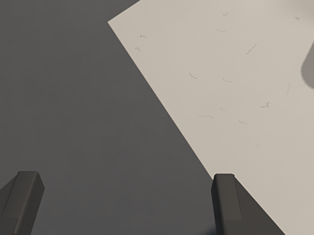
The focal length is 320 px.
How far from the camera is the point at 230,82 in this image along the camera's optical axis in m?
0.208

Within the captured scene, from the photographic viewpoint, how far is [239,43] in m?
0.213

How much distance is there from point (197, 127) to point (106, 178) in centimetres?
72.2

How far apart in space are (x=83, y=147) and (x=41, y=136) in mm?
135

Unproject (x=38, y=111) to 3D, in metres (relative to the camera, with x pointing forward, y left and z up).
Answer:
(0.954, 0.352, 0.017)

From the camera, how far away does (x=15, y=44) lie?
100.7 cm

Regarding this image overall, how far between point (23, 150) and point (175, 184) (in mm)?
455

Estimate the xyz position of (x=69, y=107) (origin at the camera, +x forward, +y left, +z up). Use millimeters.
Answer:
(943, 257, 28)

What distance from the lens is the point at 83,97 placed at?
942mm

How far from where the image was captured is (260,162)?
0.196 metres

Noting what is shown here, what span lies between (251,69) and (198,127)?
0.052 meters

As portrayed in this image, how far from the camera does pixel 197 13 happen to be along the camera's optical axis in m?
0.221

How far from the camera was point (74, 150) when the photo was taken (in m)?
0.917

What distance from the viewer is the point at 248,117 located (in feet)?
0.665

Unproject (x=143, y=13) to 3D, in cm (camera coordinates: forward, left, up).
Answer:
(22.6, 1.0, 7.4)

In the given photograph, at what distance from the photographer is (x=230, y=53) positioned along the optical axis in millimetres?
212

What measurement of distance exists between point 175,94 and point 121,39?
5.6 cm
